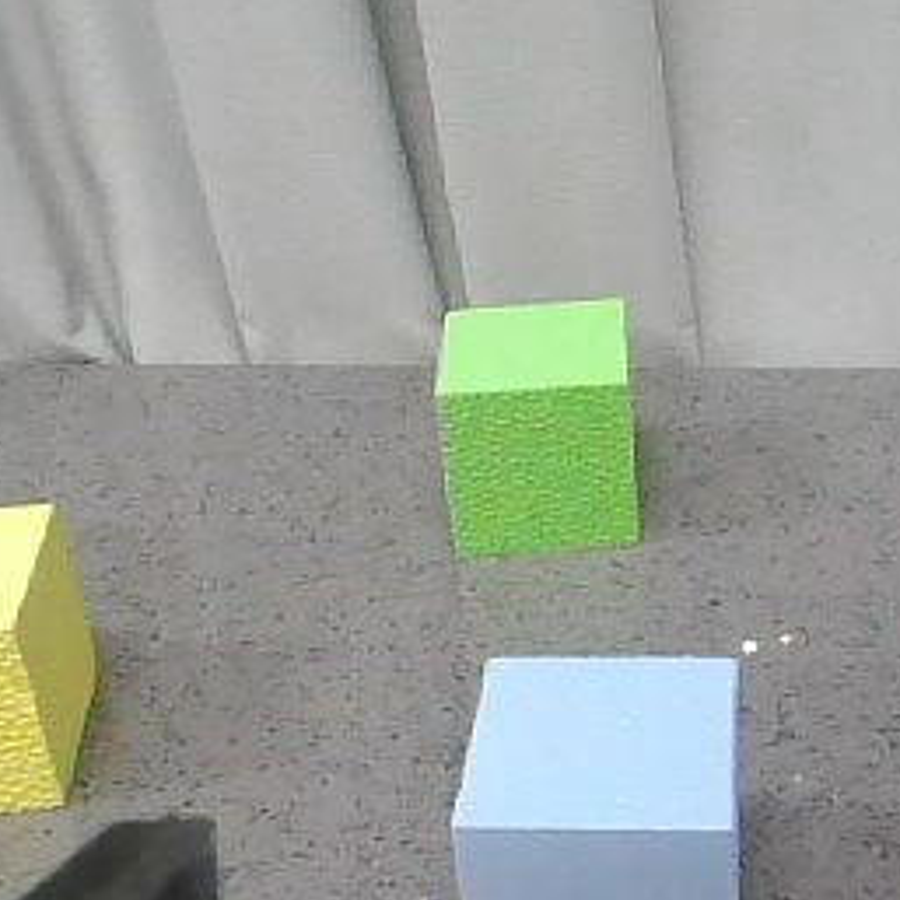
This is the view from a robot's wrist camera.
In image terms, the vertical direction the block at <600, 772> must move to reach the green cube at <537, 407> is up.
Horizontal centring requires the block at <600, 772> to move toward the left.
